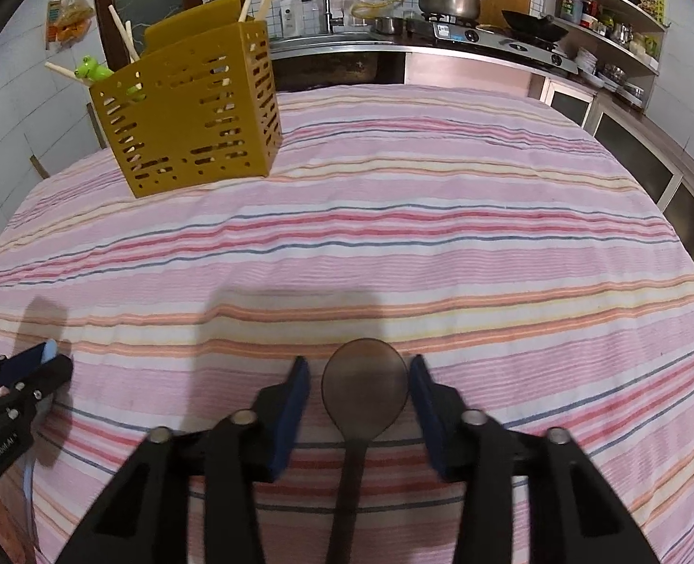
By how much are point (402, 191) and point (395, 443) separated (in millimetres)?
158

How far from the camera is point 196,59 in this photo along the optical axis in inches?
5.59

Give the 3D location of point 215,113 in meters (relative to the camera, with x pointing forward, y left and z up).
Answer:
(0.180, 0.101, 0.128)

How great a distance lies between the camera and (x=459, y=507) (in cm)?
8.6

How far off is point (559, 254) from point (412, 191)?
111 millimetres

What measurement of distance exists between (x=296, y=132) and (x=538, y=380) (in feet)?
0.944

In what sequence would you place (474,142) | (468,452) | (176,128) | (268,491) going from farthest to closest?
(474,142) > (176,128) > (268,491) > (468,452)

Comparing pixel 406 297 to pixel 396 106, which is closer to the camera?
pixel 406 297

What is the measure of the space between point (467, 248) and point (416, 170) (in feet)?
0.274

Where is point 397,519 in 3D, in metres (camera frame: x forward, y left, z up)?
(0.086, -0.019, -0.093)

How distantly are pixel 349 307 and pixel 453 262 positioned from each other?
0.209 feet

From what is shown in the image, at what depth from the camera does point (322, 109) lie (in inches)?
11.50

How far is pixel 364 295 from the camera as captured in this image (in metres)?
0.148

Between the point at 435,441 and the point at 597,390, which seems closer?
the point at 435,441

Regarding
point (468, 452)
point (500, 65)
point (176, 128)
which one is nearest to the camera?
point (468, 452)

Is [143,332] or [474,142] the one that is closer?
[143,332]

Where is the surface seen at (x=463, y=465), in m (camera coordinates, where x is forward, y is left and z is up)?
(0.061, -0.030, -0.048)

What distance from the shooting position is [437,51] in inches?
27.74

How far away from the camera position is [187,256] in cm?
17.2

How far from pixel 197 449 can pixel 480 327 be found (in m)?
0.130

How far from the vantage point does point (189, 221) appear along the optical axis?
193 millimetres

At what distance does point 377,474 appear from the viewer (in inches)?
3.88

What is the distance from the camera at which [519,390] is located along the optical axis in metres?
0.111
